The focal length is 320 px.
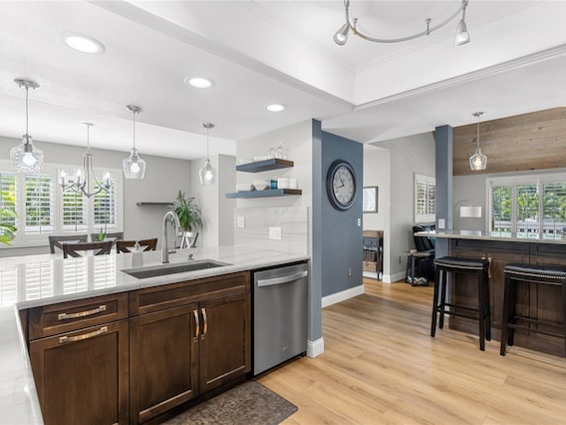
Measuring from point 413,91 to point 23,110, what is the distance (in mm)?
4313

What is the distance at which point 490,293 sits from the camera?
10.5 ft

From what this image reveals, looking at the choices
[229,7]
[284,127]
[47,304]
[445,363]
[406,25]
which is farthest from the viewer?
[284,127]

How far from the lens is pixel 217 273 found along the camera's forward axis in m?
2.22

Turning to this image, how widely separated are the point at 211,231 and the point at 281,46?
17.7 ft

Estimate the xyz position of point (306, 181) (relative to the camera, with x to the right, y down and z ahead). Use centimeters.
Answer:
(22, -30, 304)

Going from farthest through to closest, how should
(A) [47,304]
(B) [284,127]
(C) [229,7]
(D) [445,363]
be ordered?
(B) [284,127], (D) [445,363], (C) [229,7], (A) [47,304]

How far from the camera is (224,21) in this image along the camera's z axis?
5.90 feet

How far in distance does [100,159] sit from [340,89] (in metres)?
5.22

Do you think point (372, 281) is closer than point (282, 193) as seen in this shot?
No

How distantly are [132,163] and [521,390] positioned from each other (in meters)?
3.65

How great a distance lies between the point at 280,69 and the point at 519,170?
6929 mm

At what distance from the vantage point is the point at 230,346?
232 cm

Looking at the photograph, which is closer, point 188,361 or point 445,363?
point 188,361

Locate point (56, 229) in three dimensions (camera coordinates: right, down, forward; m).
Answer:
(-3.92, 0.30, 5.54)

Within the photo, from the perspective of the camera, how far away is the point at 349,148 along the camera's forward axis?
4.54 m

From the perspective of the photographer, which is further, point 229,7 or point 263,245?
point 263,245

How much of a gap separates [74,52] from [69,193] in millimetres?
4707

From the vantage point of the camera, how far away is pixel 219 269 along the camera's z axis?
2.23m

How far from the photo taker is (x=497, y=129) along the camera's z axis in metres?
6.68

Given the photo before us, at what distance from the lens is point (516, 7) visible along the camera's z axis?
6.58 feet

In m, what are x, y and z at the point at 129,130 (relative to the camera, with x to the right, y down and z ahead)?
(-2.28, -1.22, 4.74)

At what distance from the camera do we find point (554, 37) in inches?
74.9
